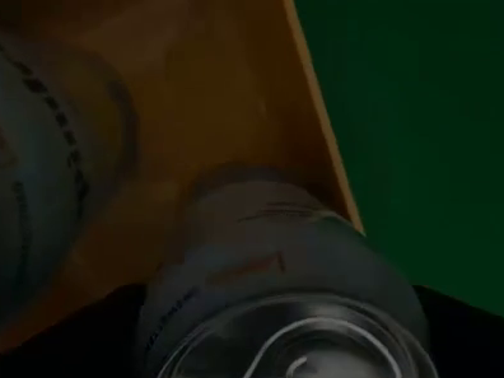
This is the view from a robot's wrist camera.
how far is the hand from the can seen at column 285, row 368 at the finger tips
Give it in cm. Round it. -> 4
